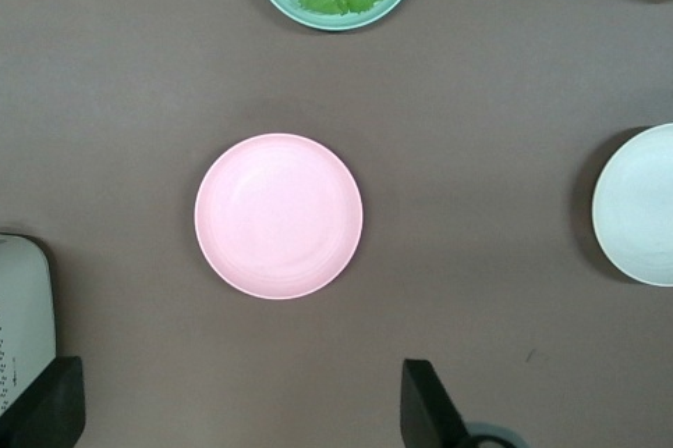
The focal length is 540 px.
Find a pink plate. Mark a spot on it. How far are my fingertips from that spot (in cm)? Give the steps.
Where the fingertips would meet: at (242, 392), depth ≈ 16.4 cm
Pink plate: at (279, 202), depth ≈ 65.9 cm
Forward = object depth - fingertip depth = 65.9 - 16.4 = 49.5 cm
Right of the fingertips ≈ 1.4 cm
Down from the fingertips ≈ -4.5 cm
Straight-line distance = √(forward² + right² + down²) = √(49.5² + 1.4² + (-4.5)²) = 49.7 cm
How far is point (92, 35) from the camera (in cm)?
64.3
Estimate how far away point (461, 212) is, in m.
0.664
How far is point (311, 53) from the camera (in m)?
0.645
